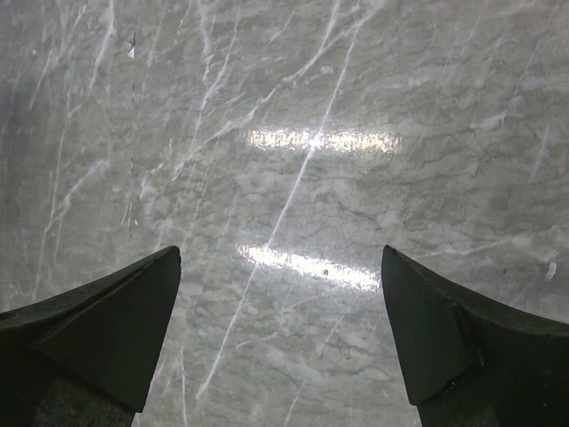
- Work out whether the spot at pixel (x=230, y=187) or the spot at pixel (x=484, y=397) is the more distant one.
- The spot at pixel (x=230, y=187).
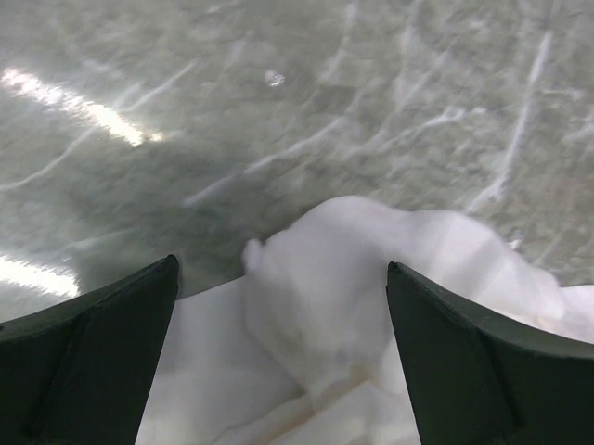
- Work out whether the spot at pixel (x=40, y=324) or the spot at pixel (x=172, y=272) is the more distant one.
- The spot at pixel (x=172, y=272).
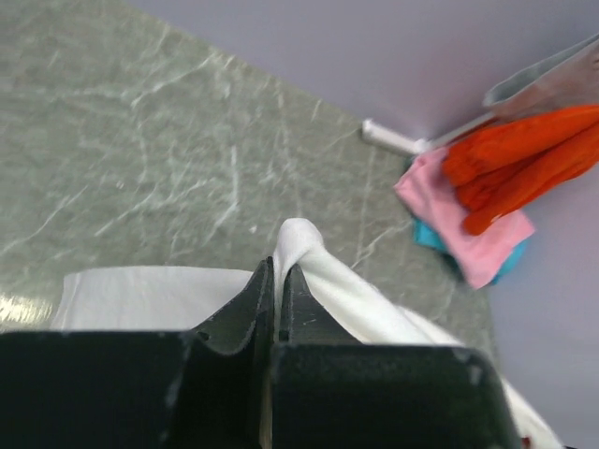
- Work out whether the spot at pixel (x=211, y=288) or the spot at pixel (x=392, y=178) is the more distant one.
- The spot at pixel (x=392, y=178).
